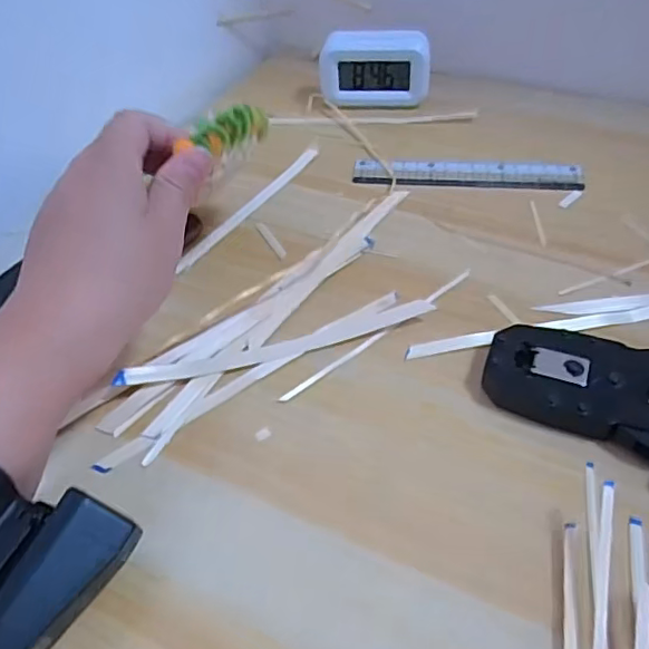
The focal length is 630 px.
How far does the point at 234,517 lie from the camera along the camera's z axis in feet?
0.918

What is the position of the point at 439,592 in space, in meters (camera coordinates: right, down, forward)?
(0.046, 0.107, 0.252)

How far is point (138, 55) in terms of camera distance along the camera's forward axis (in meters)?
0.536

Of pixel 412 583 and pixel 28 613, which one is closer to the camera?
pixel 28 613

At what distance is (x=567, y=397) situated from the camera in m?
0.294

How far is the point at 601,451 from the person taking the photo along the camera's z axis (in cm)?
29.4

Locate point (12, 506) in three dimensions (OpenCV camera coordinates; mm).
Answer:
(-118, 69, 239)

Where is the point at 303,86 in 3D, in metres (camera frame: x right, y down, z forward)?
(-0.019, -0.214, 0.567)

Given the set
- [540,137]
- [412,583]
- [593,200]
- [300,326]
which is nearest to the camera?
[412,583]

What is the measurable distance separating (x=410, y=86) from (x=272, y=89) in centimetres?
13.0

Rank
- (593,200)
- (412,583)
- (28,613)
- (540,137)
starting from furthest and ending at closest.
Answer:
1. (540,137)
2. (593,200)
3. (412,583)
4. (28,613)

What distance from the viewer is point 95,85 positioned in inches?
20.73

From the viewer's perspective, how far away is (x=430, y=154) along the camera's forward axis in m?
0.466

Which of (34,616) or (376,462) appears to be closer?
(34,616)

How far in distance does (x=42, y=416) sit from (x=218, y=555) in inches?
3.64

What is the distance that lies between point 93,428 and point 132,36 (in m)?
0.365

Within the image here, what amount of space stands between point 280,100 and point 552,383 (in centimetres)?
36.3

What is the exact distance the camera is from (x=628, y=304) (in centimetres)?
35.2

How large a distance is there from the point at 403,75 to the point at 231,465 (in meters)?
0.346

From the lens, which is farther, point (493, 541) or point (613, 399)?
point (613, 399)

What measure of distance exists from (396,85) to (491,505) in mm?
354

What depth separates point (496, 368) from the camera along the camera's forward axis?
1.023 feet

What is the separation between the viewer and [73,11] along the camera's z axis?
49.7cm
